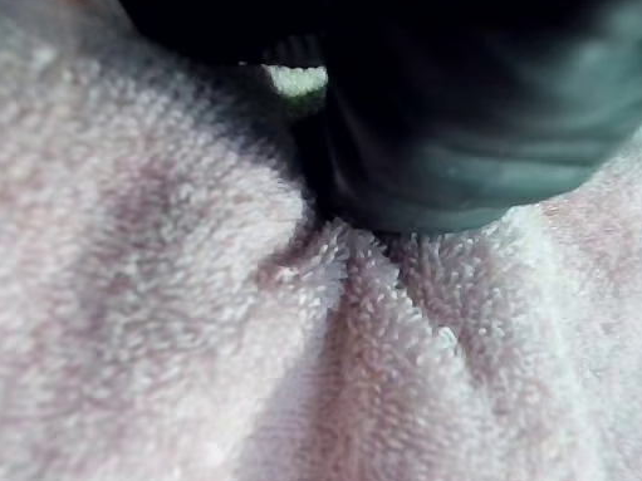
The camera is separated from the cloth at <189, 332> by 7.9 cm.
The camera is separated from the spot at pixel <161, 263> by 8.1 cm.
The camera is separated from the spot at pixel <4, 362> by 7.0 cm.
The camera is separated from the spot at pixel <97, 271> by 7.9 cm.
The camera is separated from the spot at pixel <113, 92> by 8.0 cm.
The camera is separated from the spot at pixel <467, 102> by 6.0 cm.
